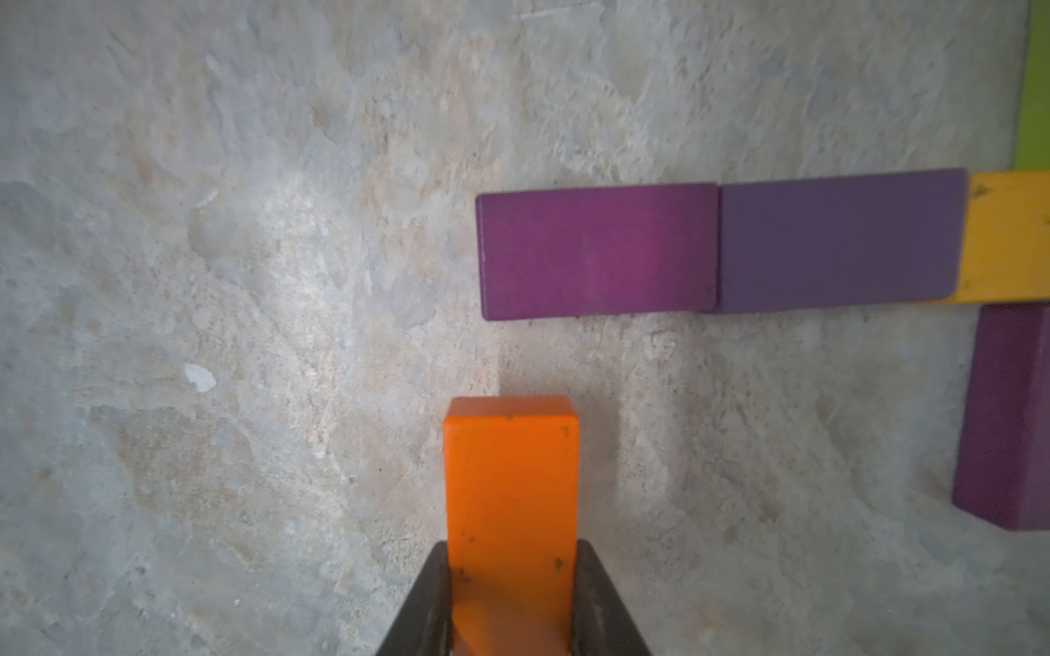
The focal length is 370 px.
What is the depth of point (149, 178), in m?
0.105
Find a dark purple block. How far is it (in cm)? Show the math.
Location: (577, 251)
Edge pixels: (479, 257), (717, 246)
Span in pixels = sqrt((717 - 479)^2 + (257 - 246)^2) = 238 px
Real span ≈ 6.2 cm
Distance = focal length * real span / span in pixels = 370 * 6.2 / 238 = 9.6 cm
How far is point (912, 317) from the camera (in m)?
0.115
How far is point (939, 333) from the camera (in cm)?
11.6
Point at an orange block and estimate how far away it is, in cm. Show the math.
Location: (512, 438)
Edge pixels: (448, 526), (576, 524)
Span in pixels = sqrt((576 - 448)^2 + (526 - 524)^2) = 128 px
Real span ≈ 2.8 cm
Distance = focal length * real span / span in pixels = 370 * 2.8 / 128 = 8.1 cm
